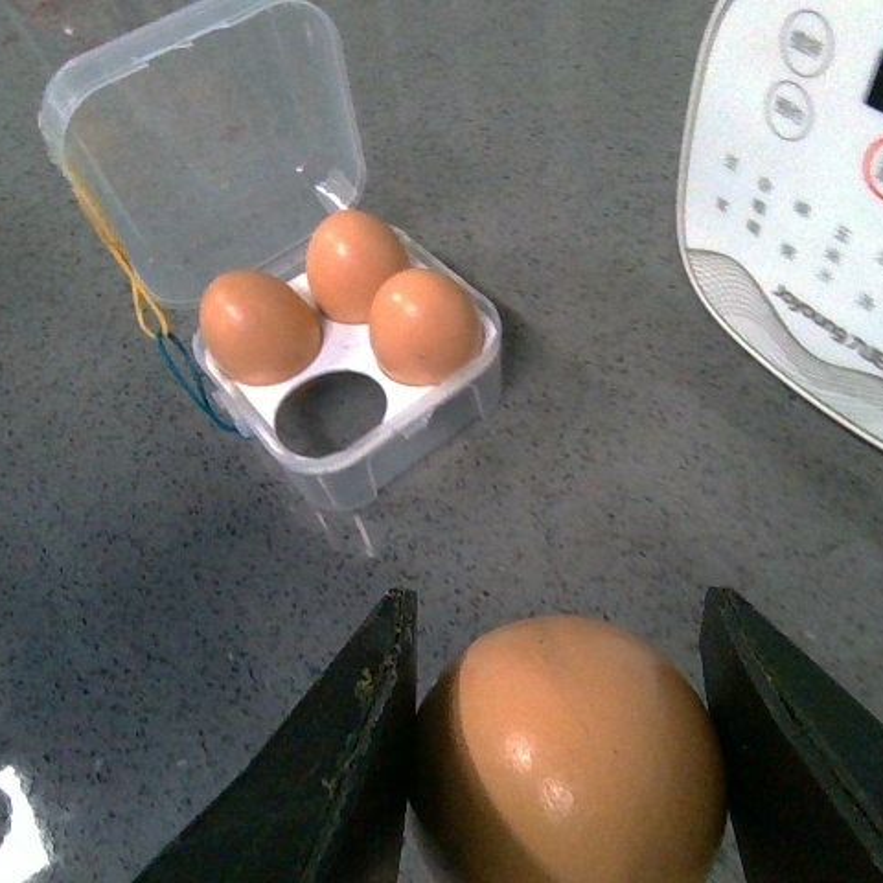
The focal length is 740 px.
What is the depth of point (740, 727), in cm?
8.2
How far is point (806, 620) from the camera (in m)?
0.237
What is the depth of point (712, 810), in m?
0.081
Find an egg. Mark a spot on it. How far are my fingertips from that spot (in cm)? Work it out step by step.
Where the fingertips would meet: pixel (542, 616), depth ≈ 10.0 cm
Egg: pixel (565, 755), depth ≈ 7.8 cm
Forward = object depth − fingertip depth = 7.8 − 10.0 = -2.2 cm
Right of the fingertips ≈ 0.1 cm
Down from the fingertips ≈ 1.0 cm
Total distance = √(forward² + right² + down²) = √((-2.2)² + 0.1² + 1.0²) = 2.4 cm
